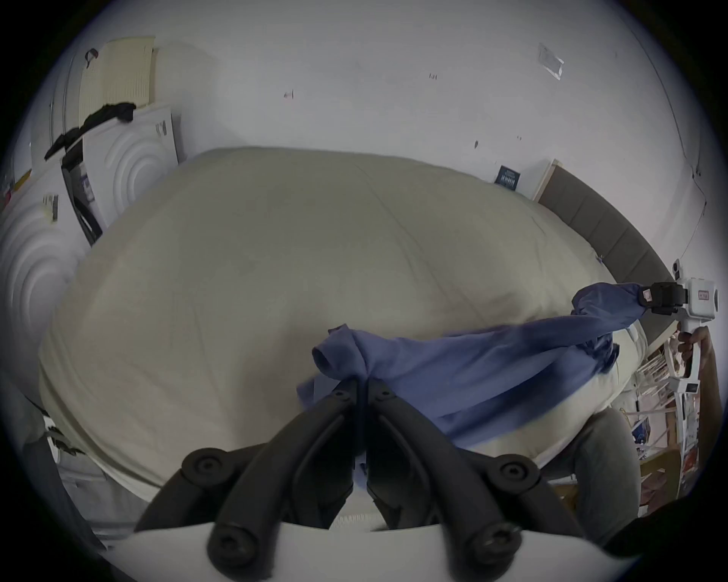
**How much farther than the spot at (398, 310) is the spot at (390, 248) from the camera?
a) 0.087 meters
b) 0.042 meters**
a)

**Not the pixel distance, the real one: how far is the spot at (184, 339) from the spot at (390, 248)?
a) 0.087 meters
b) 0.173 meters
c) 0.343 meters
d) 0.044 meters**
c)

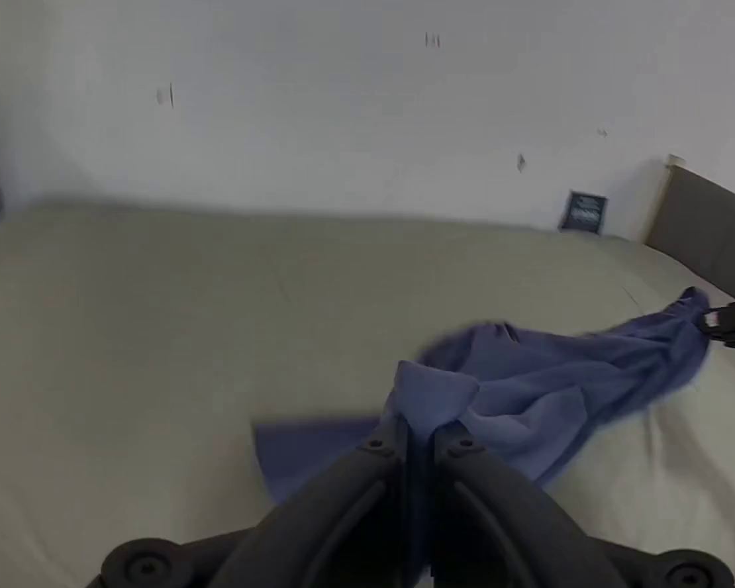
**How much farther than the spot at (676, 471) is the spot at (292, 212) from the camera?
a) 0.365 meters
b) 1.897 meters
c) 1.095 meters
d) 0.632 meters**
d)

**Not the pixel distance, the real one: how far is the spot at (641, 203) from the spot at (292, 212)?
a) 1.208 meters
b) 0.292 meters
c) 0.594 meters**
a)

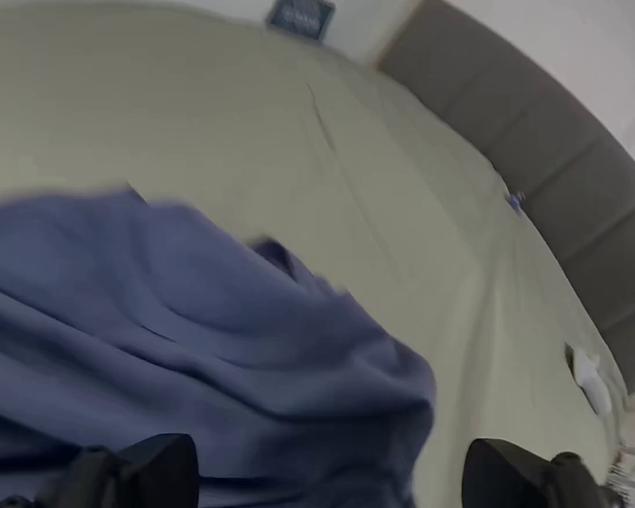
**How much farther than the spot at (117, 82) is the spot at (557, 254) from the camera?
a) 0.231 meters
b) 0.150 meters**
b)

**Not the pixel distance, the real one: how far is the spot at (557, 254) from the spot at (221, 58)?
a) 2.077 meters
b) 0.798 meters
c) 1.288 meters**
b)

